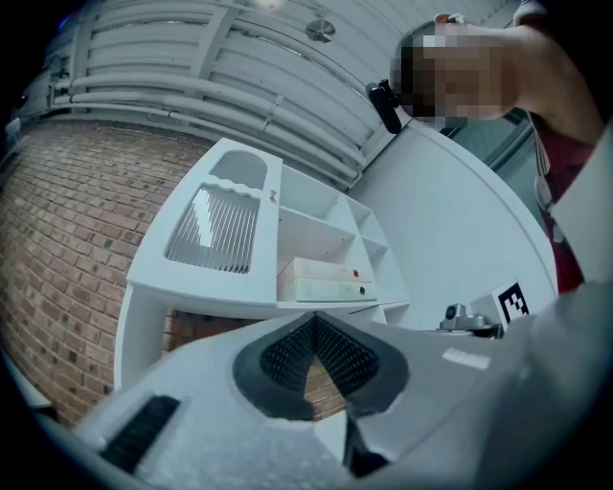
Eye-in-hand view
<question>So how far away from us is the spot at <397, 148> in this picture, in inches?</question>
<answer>47.8 inches</answer>
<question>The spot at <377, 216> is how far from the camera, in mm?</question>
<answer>1300 millimeters</answer>
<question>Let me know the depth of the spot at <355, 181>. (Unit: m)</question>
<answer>1.475 meters</answer>
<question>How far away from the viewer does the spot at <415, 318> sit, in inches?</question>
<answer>22.2 inches</answer>
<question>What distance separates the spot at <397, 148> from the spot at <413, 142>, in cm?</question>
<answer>18.3 centimeters</answer>
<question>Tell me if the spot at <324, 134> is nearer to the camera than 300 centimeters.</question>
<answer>Yes</answer>
